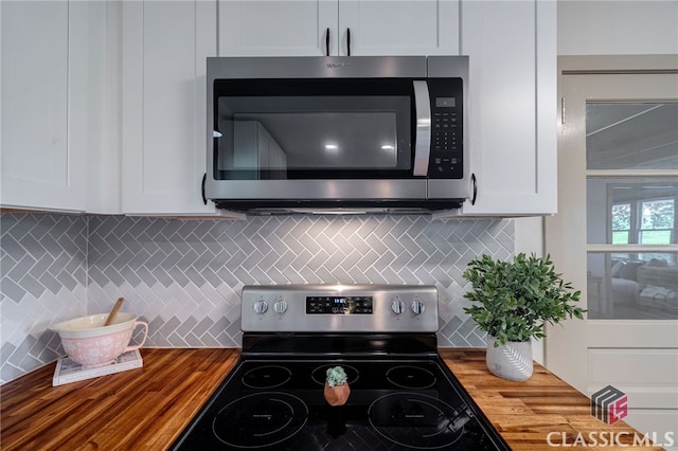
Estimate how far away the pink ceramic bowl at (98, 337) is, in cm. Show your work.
Edge pixels: (61, 346), (148, 329)
Actual span parallel to the image plane ≈ 28.9 cm
Span in the image = √((148 - 61)² + (346 - 329)²) = 89 px
Focal length ≈ 310 px
Distance from the camera = focal length × actual span / span in the image = 310 × 28.9 / 89 = 100.7 cm
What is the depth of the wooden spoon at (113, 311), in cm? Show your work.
Edge pixels: (122, 297), (106, 326)
Actual span parallel to the image plane ≈ 12.4 cm
Span in the image = √((122 - 106)² + (326 - 297)²) = 33 px
Distance from the camera = focal length × actual span / span in the image = 310 × 12.4 / 33 = 116.5 cm
